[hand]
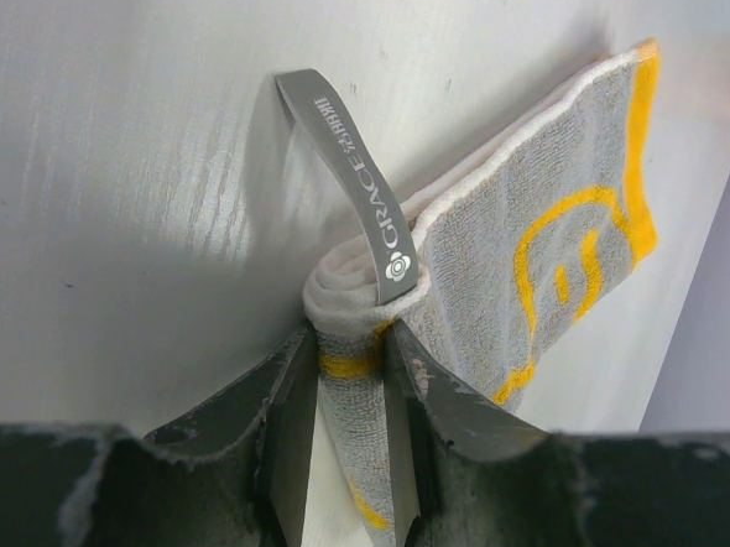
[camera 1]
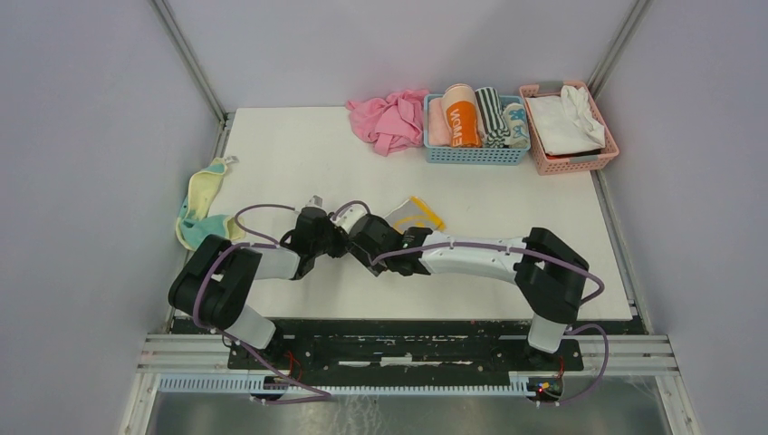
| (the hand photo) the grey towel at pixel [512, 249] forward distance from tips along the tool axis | 5.3 cm |
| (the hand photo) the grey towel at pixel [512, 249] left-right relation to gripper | right |
